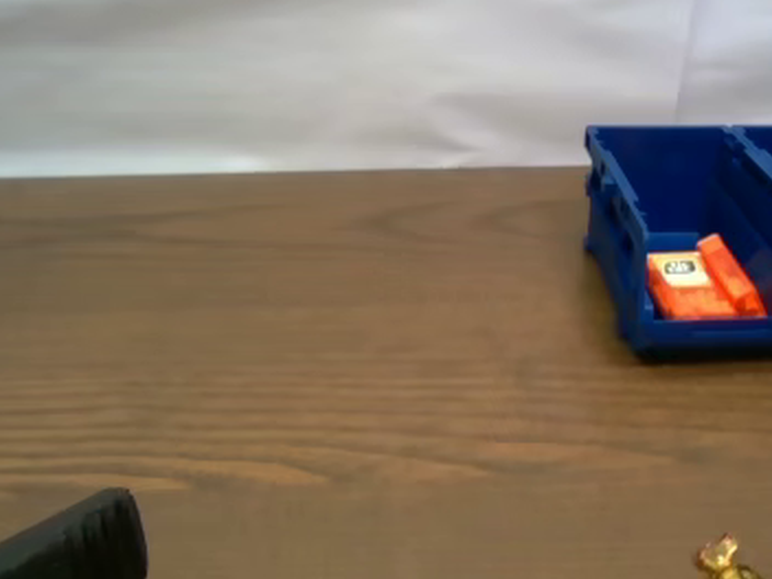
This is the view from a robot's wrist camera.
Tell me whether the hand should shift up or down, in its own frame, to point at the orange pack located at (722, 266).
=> Down
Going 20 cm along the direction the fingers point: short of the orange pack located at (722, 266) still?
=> Yes
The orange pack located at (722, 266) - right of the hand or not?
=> Yes
